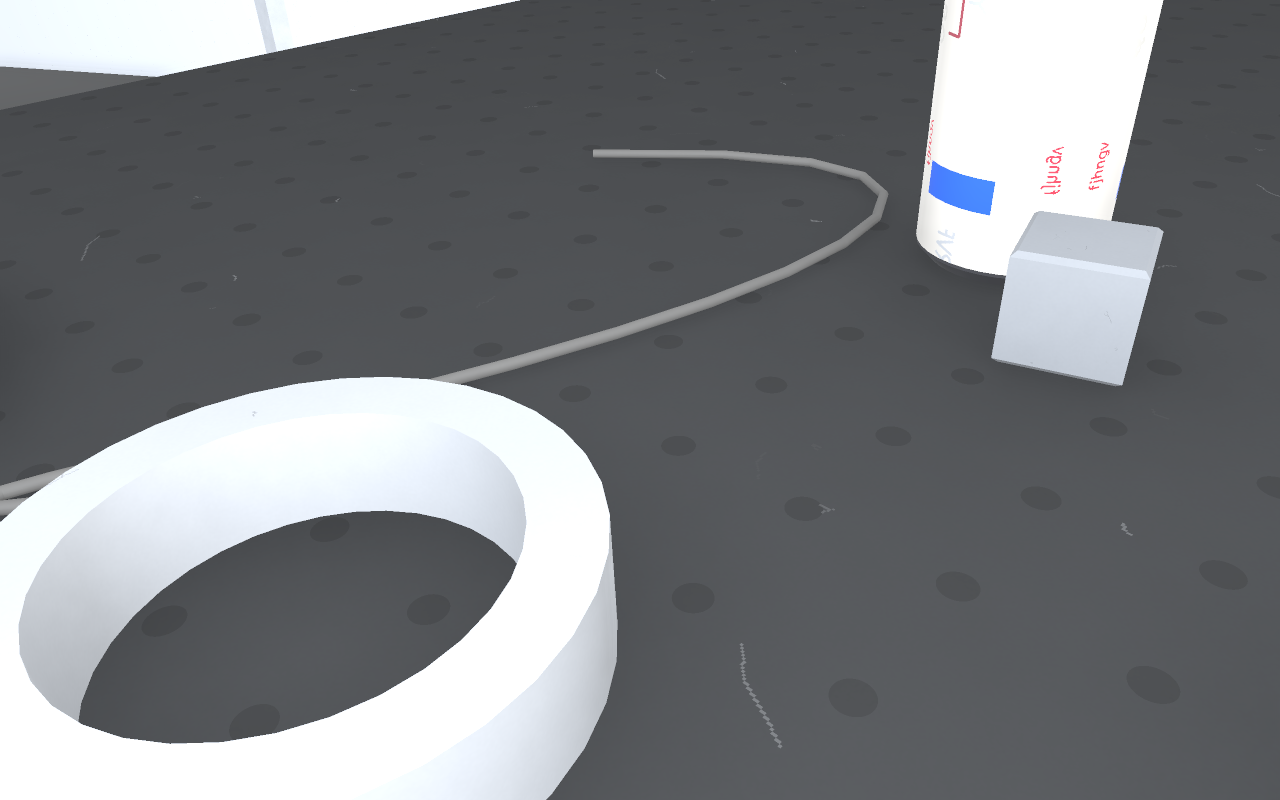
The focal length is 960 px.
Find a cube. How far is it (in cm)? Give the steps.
Pixel: (1075, 296)
Edges: (1059, 374), (1091, 218)
Size in pixels = √((1091 - 1059)² + (374 - 218)²) = 159 px
Actual size ≈ 3.9 cm
Distance from the camera = focal length · actual size / size in pixels = 960 · 3.9 / 159 = 23.5 cm
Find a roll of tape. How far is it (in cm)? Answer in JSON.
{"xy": [277, 476], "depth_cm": 18.9}
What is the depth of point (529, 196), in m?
0.349
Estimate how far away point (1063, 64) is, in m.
0.236
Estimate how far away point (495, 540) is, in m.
0.187
